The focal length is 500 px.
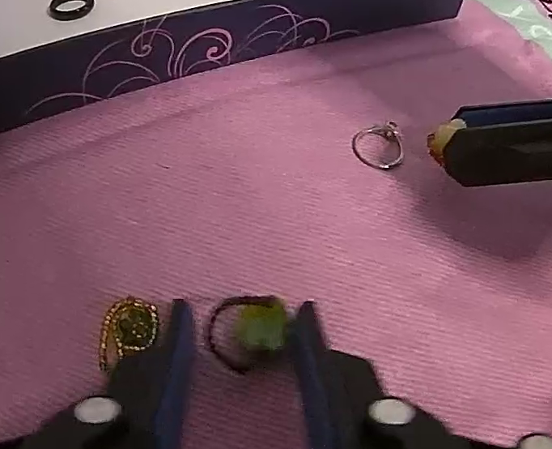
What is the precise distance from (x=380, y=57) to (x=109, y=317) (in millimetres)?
164

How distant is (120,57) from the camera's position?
16.4 centimetres

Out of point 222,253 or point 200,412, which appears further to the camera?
point 222,253

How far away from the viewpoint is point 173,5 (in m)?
0.219

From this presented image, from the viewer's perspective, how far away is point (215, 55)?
7.42 inches

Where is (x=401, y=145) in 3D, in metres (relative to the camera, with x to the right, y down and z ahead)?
(0.047, -0.029, 0.181)

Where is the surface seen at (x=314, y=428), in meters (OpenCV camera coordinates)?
(0.007, 0.036, 0.084)

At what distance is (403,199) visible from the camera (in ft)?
0.542

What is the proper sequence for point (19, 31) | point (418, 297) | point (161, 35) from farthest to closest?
point (19, 31)
point (161, 35)
point (418, 297)

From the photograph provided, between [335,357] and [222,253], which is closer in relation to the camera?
[335,357]

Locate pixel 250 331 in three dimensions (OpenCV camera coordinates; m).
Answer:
(-0.006, 0.027, 0.123)

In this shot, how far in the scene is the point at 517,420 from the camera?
122mm

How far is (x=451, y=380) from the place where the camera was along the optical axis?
0.128 m

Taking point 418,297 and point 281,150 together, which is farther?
point 281,150

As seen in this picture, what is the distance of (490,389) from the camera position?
0.417 feet

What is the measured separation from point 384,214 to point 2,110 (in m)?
0.137

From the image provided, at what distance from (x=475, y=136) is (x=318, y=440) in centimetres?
10.6

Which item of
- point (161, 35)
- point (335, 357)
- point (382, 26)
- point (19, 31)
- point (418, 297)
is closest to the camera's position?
point (335, 357)

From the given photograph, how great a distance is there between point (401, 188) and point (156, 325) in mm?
94

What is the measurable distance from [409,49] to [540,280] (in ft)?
0.417

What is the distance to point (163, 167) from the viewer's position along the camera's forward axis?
0.527 feet

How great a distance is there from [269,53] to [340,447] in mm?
169

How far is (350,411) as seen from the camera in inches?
3.28
